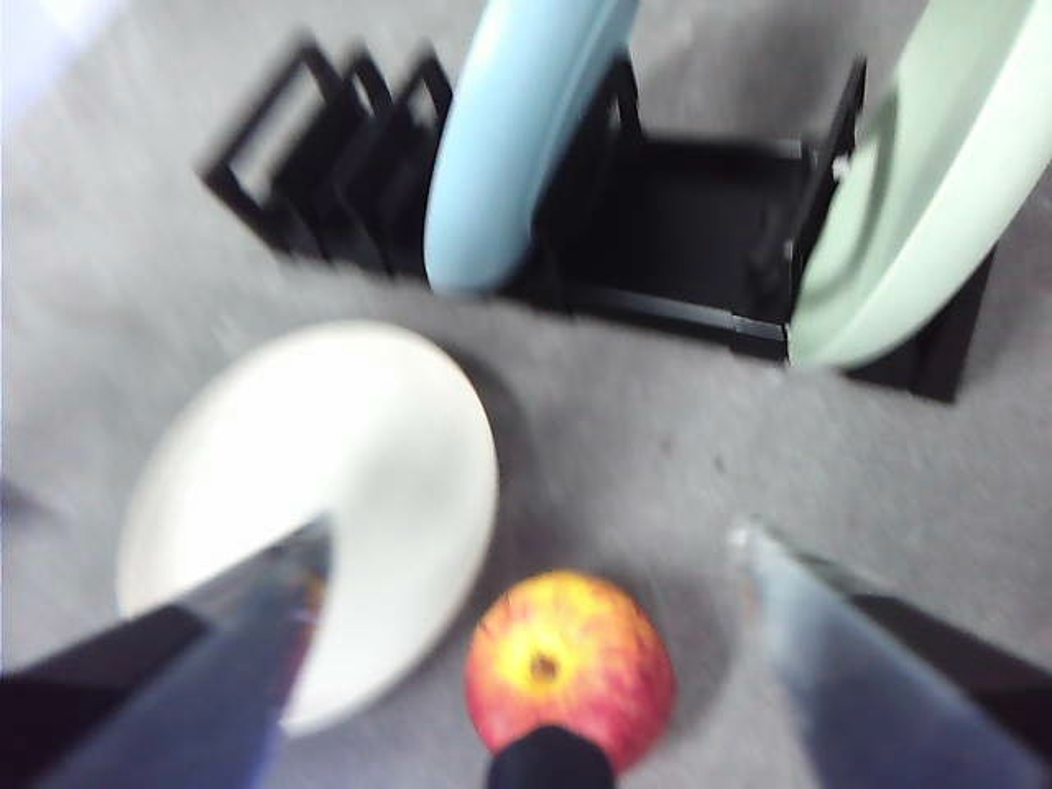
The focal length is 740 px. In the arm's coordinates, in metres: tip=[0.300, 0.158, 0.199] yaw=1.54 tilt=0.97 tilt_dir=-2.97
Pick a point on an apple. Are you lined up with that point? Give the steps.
Apple: at (571, 661)
Going straight down, the gripper lands at: (646, 681)
Offset right in the picture ≈ -0.023 m
Offset up in the picture ≈ 0.005 m
Picture right, in the arm's axes = (cos(yaw), sin(yaw)) = (cos(1.54), sin(1.54)) = (0.031, 1.000)
Picture up, in the arm's axes = (-sin(yaw), cos(yaw)) = (-1.000, 0.031)
Move = offset right × picture right + offset up × picture up = -0.023 × (0.031, 1.000) + 0.005 × (-1.000, 0.031) = (-0.006, -0.023) m
Target = tip + move = (0.300, 0.158) + (-0.006, -0.023) = (0.294, 0.135) m
Length of the move = √((-0.006)² + (-0.023)²) = 0.024 m
Lined up (within 0.02 m)? 0.024 ≥ 0.02, so no
